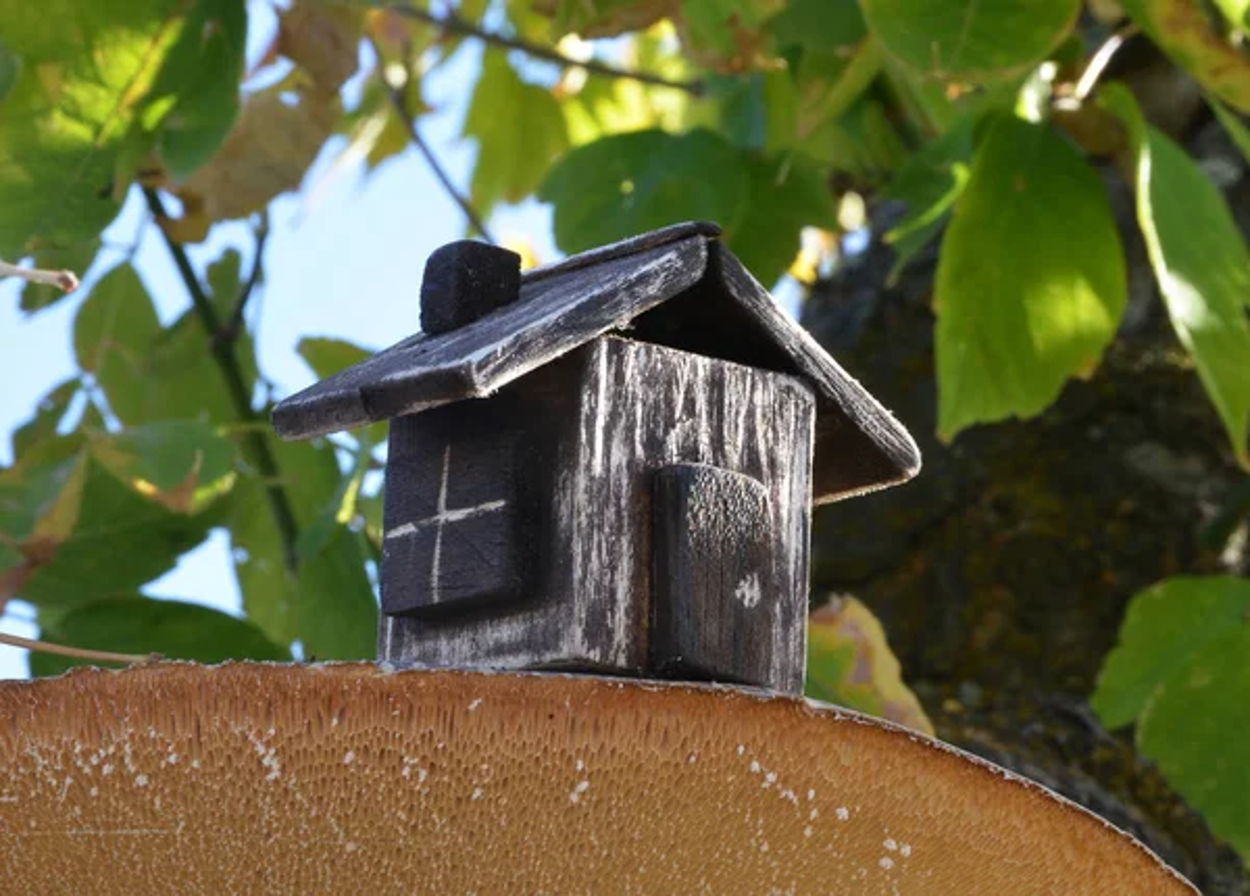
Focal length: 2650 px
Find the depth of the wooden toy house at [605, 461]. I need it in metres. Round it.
It's roughly 0.37 metres from the lens.
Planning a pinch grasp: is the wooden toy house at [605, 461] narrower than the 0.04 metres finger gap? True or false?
false
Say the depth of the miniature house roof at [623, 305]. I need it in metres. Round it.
It's about 0.37 metres away.
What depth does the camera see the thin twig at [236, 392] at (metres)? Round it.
It's roughly 0.61 metres from the lens.
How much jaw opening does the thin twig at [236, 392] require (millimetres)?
3 millimetres, roughly.
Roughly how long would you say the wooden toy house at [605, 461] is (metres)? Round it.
It comes to about 0.09 metres.
